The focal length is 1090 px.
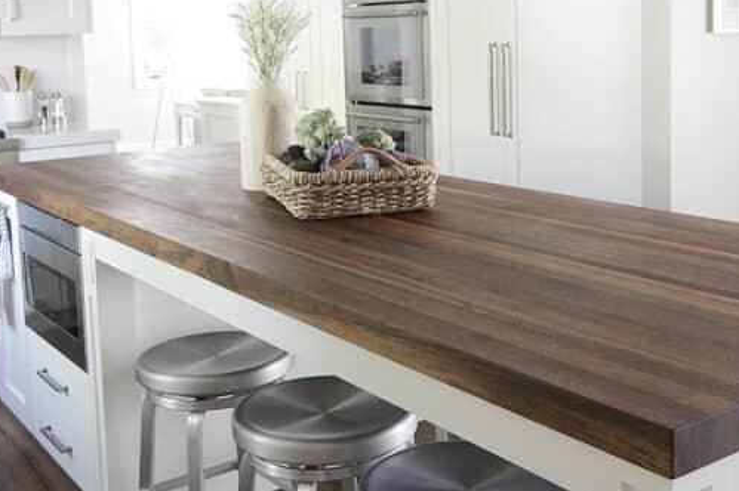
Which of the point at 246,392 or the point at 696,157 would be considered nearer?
the point at 246,392

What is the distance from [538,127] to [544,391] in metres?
3.87

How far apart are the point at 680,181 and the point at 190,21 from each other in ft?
21.5

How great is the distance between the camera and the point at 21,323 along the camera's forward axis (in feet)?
11.2

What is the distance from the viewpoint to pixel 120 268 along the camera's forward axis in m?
2.44

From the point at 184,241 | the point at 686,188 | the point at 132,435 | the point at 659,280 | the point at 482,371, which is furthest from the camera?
the point at 686,188

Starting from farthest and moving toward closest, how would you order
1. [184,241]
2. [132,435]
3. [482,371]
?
[132,435] → [184,241] → [482,371]

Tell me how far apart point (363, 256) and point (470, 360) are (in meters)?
0.60

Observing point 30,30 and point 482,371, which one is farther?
point 30,30

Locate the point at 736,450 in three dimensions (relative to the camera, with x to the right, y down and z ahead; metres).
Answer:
(0.37, 0.21, 1.19)

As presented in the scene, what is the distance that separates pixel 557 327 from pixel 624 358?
0.15 m

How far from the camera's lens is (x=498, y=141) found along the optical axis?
5220 mm

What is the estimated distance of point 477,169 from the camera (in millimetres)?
5353

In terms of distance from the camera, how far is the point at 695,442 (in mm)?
1139

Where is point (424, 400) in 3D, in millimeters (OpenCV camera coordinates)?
(69, 205, 1470)

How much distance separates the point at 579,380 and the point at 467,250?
71 cm

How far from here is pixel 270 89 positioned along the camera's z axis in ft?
8.33

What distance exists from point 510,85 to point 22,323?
8.58ft

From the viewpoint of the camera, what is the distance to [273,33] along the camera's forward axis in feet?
8.06

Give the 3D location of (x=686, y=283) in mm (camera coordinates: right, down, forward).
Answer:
(453, 57, 1686)

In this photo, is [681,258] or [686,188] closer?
[681,258]

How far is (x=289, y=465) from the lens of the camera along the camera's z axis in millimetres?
2003

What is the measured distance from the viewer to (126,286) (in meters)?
2.69
